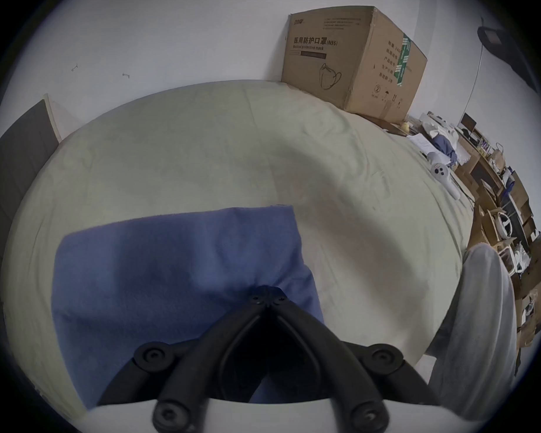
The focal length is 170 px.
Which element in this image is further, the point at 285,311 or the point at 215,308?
the point at 215,308

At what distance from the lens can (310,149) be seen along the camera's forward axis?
0.880 feet

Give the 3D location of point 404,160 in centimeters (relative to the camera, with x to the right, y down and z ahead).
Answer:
(36.0, -15.2, 33.8)

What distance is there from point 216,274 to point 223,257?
0.01m

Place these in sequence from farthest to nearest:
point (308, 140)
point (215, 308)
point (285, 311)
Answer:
1. point (308, 140)
2. point (215, 308)
3. point (285, 311)

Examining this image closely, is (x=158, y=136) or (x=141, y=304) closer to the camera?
(x=141, y=304)

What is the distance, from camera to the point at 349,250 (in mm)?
158

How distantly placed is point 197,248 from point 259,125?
0.29m

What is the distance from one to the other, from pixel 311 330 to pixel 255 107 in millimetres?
475

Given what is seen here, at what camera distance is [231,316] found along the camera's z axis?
0.240ft

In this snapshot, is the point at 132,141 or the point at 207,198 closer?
the point at 207,198

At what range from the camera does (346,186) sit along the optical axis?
0.719ft

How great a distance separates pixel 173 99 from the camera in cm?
45.0

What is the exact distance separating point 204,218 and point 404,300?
216mm

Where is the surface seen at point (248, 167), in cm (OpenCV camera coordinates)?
(-2.9, -6.6, 21.7)

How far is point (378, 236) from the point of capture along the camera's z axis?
0.17m

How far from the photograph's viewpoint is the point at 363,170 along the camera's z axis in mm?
254

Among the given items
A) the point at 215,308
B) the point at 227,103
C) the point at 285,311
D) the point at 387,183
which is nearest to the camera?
the point at 285,311

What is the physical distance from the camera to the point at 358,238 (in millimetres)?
168

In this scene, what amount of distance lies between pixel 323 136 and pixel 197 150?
24.6 centimetres

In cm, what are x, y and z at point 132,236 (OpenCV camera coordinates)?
(-11.3, 1.6, 10.6)

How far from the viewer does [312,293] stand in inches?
4.66

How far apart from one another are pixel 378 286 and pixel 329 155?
0.22 meters
